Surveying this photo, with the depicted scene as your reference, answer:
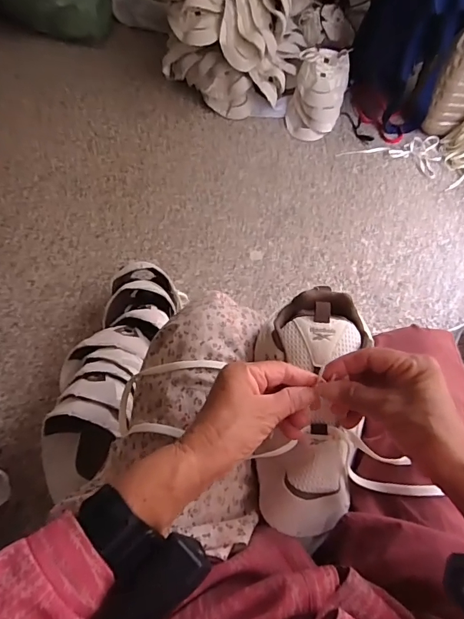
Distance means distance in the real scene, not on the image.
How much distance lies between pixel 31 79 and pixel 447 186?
4.415 feet

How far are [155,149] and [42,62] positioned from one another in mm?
602

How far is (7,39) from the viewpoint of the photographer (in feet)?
5.04

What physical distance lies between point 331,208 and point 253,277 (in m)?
0.31

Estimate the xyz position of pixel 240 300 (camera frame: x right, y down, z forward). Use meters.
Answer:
(0.022, -0.022, 0.971)

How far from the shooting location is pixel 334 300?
1.460 ft

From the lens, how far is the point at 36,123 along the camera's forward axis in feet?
4.31

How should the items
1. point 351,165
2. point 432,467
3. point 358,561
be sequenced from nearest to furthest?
1. point 432,467
2. point 358,561
3. point 351,165

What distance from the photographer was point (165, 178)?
1184mm

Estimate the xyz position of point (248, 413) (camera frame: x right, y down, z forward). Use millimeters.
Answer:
(14, 80, 325)

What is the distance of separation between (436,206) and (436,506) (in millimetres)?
960

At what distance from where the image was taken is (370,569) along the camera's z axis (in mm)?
347

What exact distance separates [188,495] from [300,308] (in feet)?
0.73

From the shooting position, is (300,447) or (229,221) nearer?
(300,447)

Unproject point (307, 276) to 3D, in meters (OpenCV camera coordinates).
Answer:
(0.185, -0.080, 1.000)

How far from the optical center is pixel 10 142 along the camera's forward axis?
1271 mm

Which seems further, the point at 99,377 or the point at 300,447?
the point at 99,377

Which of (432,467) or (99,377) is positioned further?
(99,377)

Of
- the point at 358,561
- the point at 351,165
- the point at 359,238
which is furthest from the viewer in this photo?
the point at 351,165

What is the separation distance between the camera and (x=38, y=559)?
0.27 metres

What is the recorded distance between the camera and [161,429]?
0.41 meters

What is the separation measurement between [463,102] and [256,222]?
2.341 ft

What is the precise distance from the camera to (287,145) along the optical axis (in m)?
1.24
